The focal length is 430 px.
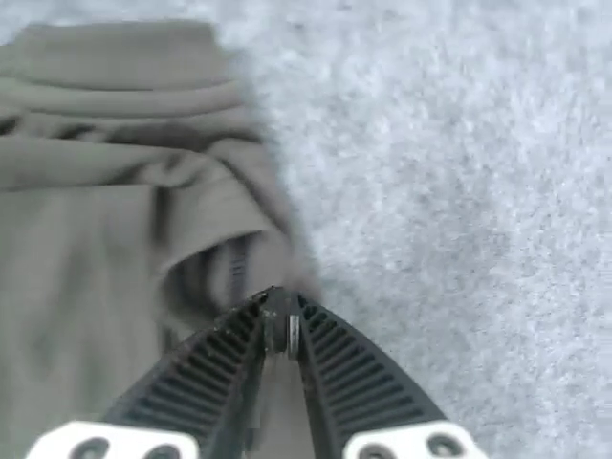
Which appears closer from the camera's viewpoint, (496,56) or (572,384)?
(496,56)

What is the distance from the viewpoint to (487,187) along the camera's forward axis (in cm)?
17.7

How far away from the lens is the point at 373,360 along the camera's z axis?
10.0cm

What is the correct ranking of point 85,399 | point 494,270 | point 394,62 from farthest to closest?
1. point 494,270
2. point 394,62
3. point 85,399

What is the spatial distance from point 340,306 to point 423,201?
0.173 feet

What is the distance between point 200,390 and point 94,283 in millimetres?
64

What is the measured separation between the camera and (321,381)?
0.09 meters

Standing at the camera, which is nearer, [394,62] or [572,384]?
[394,62]

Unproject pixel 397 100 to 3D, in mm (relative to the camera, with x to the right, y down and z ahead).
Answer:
(31, -48, 162)

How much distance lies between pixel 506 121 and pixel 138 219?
143 millimetres

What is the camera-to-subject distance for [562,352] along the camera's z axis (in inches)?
7.86

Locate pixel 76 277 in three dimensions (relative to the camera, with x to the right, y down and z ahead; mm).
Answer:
(-72, 14, 130)

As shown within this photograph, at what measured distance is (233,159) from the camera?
14.0cm

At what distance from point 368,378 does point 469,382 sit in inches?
4.60

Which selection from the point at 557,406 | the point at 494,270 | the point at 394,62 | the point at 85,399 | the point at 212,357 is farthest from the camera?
the point at 557,406

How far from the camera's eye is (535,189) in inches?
7.19

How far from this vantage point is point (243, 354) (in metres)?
0.10

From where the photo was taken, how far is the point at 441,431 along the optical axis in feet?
0.25

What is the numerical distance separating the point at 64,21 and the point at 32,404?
11.8 cm

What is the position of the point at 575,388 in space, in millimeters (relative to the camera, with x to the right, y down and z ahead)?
(123, 75, 205)

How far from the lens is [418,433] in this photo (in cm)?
7.5

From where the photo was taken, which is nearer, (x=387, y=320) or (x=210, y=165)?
(x=210, y=165)

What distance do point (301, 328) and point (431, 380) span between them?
3.79 inches
